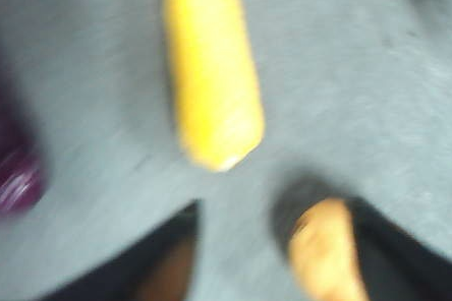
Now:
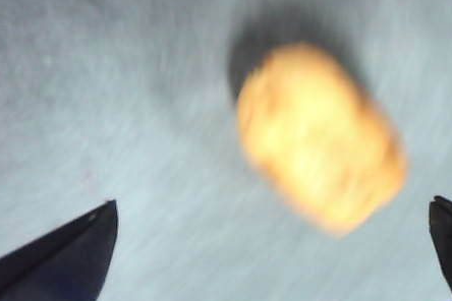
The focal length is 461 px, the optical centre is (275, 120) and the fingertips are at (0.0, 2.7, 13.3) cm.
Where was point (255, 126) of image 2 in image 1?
[311, 268]
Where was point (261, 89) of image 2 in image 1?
[307, 241]
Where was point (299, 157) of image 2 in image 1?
[353, 282]
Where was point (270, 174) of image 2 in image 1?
out of view
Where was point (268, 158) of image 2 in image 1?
[331, 289]
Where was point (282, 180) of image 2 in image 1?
out of view
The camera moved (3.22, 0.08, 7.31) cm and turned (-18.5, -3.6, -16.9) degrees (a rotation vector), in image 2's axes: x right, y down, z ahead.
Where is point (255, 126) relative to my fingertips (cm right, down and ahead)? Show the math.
In image 1: (311, 268)
Lens distortion: small
Corrected for the turn = (311, 268) rotated by (18.5, 3.6, 16.9) degrees = (316, 125)
Shift in x = 316 - 255 = 61 px
Pixels from centre = 316 - 275 = 41 px
Depth = (focal length · move right - pixels from centre · move ahead) / shift = (461 · 3.22 - 41 · 7.31) / 61 = (1484.42 - 299.71) / 61 = 1184.71 / 61 = 19.4 cm
Right of the camera = (x - centre x) · depth / focal length = (255 - 275) · 19.4 / 461 = -0.8 cm
Down from the camera = (y - centre y) · depth / focal length = (126 - 120) · 19.4 / 461 = 0.3 cm
From the fingertips = (right, down, depth) - fingertips = (-0.8, 0.3, 19.4) - (0.0, 2.7, 13.3) = (-0.8, -2.4, 6.1) cm
If I closed now, would that point be between the fingertips? no
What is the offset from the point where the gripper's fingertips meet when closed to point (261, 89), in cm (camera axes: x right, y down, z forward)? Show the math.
In image 1: (307, 241)
Lens distortion: small
Corrected for the turn = (307, 241) rotated by (18.5, 3.6, 16.9) degrees = (320, 100)
Shift in x = 320 - 261 = 59 px
Pixels from centre = 320 - 275 = 45 px
Depth = (focal length · move right - pixels from centre · move ahead) / shift = (461 · 3.22 - 45 · 7.31) / 59 = (1484.42 - 328.95) / 59 = 1155.47 / 59 = 19.6 cm
Right of the camera = (x - centre x) · depth / focal length = (261 - 275) · 19.6 / 461 = -0.6 cm
Down from the camera = (y - centre y) · depth / focal length = (89 - 120) · 19.6 / 461 = -1.3 cm
From the fingertips = (right, down, depth) - fingertips = (-0.6, -1.3, 19.6) - (0.0, 2.7, 13.3) = (-0.6, -4.0, 6.3) cm
If I closed now, would that point be between the fingertips? no
